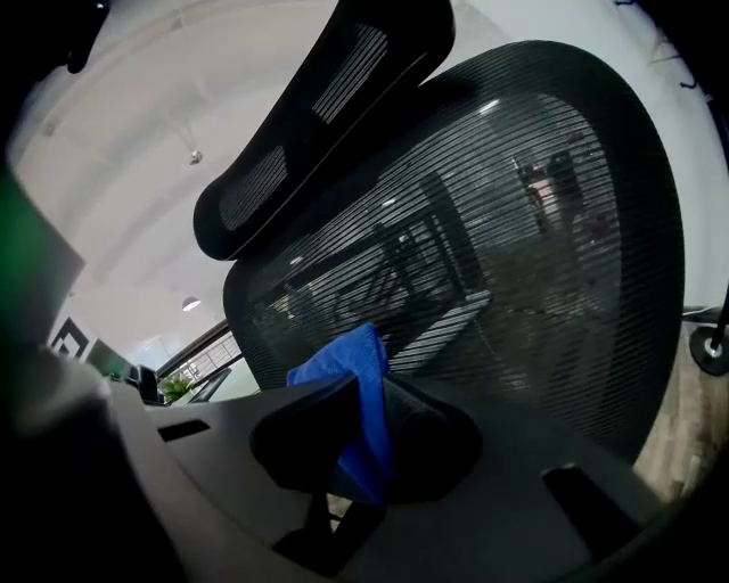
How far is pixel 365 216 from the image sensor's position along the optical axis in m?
0.129

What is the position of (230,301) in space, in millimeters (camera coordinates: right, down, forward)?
(-233, 21, 245)

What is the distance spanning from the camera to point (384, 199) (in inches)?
4.73

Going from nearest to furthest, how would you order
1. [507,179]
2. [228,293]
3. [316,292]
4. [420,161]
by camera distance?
[507,179], [420,161], [316,292], [228,293]

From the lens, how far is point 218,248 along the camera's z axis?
193 mm

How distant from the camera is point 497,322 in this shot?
0.098 metres

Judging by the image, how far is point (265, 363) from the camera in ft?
0.728

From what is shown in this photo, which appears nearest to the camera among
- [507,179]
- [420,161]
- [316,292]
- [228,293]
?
[507,179]

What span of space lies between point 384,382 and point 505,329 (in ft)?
0.284

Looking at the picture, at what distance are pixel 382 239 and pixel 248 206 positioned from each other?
0.173 metres

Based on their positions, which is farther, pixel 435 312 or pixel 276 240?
pixel 276 240

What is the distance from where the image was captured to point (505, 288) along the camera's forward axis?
9.3 cm

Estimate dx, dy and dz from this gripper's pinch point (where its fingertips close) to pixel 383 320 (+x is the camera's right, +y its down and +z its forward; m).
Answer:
(0.019, -0.028, 0.029)

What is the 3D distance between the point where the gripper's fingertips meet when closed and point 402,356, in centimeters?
4.1

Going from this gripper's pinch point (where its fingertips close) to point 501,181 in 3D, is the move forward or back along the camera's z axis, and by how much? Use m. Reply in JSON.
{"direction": "back", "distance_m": 0.026}

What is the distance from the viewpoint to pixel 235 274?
0.229 m

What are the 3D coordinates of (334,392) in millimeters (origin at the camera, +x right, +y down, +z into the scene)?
(-17, 52, 77)

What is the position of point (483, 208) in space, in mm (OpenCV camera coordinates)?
(73, -51, 92)

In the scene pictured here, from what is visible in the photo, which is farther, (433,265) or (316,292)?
(316,292)

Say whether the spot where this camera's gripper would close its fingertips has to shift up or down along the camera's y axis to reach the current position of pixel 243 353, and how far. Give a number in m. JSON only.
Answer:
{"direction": "down", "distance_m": 0.059}

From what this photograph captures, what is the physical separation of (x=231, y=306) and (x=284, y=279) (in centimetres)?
15.8

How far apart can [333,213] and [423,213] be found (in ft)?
0.248

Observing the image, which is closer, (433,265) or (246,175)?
(433,265)

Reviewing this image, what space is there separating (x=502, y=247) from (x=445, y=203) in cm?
4.7

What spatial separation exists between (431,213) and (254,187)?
19.9 cm

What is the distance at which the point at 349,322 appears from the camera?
0.493 ft

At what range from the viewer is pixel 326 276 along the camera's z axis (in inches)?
6.06
